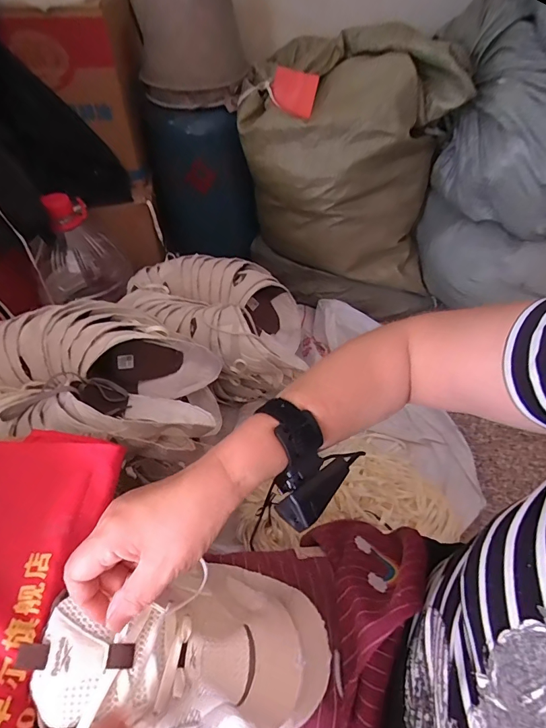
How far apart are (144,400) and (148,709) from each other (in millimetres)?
438

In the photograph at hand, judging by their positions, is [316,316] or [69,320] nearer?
[69,320]

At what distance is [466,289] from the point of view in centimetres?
105.3

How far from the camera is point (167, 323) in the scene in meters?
0.831

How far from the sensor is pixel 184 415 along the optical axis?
0.604m

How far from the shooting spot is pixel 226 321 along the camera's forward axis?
0.813 meters

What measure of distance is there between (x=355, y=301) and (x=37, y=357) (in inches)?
35.24

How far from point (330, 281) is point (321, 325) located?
0.138 m

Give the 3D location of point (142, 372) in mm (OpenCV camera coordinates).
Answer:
(-234, 17, 699)

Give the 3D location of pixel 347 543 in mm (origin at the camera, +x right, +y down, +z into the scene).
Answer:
(75, 183, 400)

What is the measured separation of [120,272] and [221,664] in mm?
873

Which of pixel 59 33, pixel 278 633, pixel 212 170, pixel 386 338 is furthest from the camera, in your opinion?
pixel 212 170

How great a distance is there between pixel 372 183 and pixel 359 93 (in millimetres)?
262

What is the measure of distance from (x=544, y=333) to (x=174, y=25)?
93.6 centimetres

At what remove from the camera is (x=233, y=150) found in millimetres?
964

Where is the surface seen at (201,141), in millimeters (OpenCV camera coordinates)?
(-177, -544, 985)

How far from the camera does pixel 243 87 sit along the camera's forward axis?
0.880 meters

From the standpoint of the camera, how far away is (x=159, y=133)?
1.005 metres

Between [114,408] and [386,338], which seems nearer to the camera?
[386,338]

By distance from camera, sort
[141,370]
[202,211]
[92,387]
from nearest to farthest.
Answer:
[92,387] < [141,370] < [202,211]

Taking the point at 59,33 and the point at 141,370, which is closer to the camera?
the point at 141,370

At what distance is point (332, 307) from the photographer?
1111mm

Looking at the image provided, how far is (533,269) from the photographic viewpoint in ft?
3.226
